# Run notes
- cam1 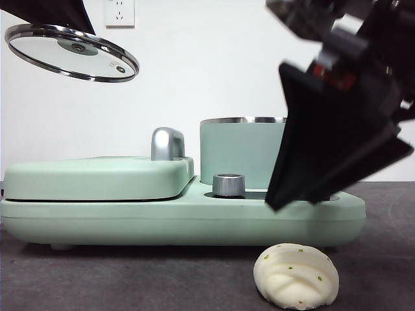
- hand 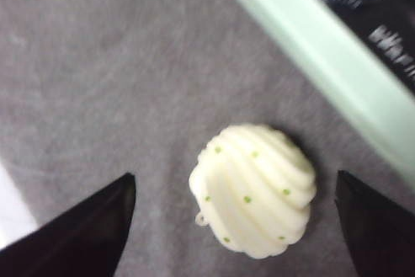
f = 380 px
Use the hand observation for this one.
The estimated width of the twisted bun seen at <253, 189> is 5 cm.
